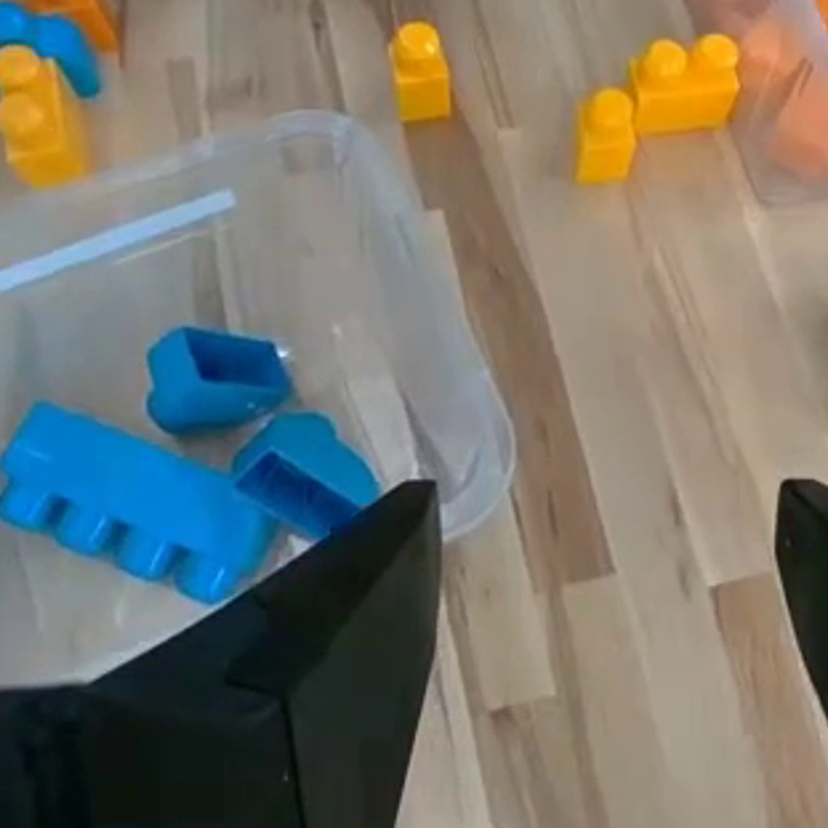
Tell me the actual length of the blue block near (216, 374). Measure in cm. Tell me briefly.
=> Roughly 6.7 cm.
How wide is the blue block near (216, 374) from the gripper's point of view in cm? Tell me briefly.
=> I'd put it at 4.8 cm.
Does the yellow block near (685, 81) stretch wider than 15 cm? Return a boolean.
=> false
